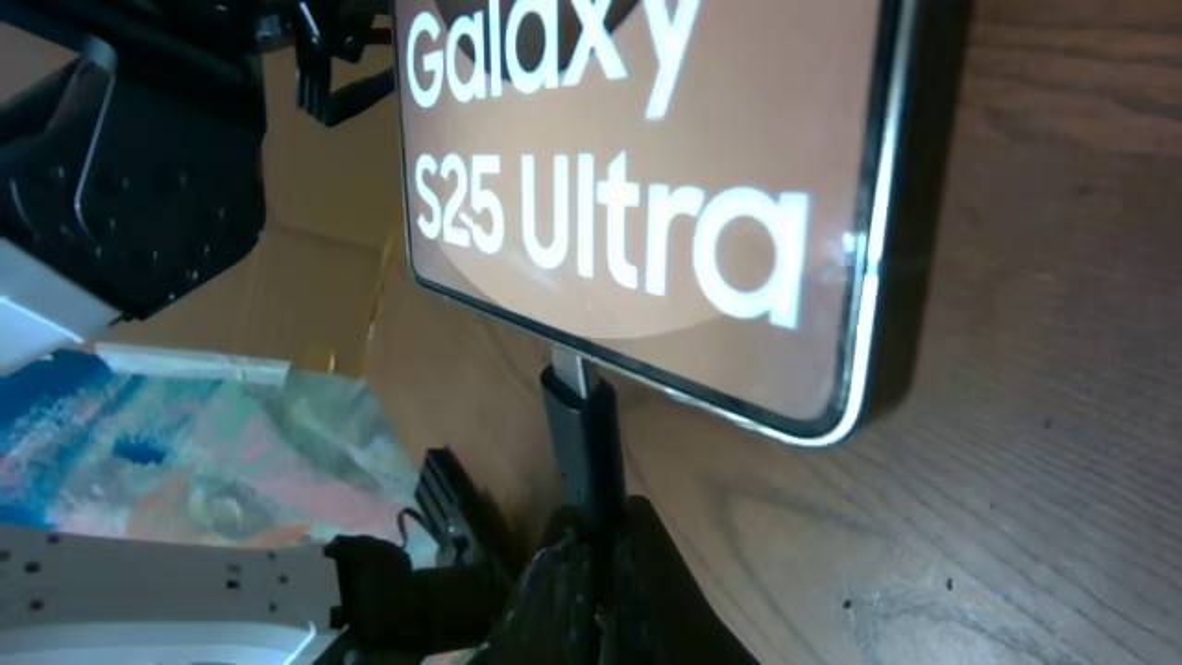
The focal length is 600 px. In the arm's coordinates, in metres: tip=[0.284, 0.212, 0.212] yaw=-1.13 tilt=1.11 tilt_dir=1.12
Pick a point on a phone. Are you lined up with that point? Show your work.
Phone: pixel (654, 141)
Where the gripper would land if it went straight down: (1041, 546)
Error right in the picture ≈ 0.050 m, ignoring height (the point only appears left of the landing spot because of the viewpoint)
Error up in the picture ≈ 0.033 m
Picture right, in the arm's axes = (cos(yaw), sin(yaw)) = (cos(-1.13), sin(-1.13)) = (0.427, -0.904)
Picture up, in the arm's axes = (-sin(yaw), cos(yaw)) = (0.904, 0.427)
Move = error right * picture right + error up * picture up = 0.050 * (0.427, -0.904) + 0.033 * (0.904, 0.427) = (0.051, -0.031) m
Target = tip + move = (0.284, 0.212) + (0.051, -0.031) = (0.335, 0.181) m
Length of the move = sqrt(0.051^2 + (-0.031)^2) = 0.060 m
Lined up (within 0.02 m)? 0.060 >= 0.02, so no
